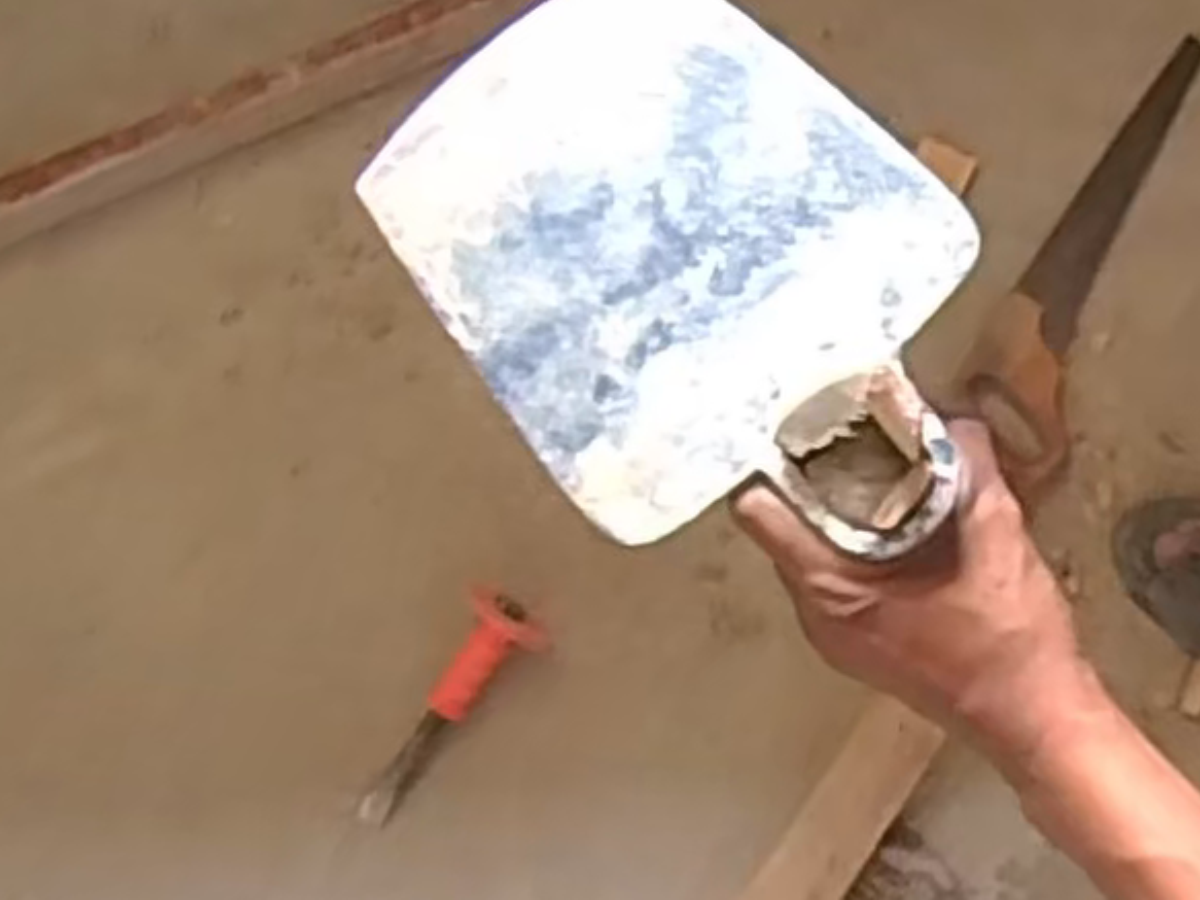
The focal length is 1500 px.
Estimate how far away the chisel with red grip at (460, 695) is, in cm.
116.4
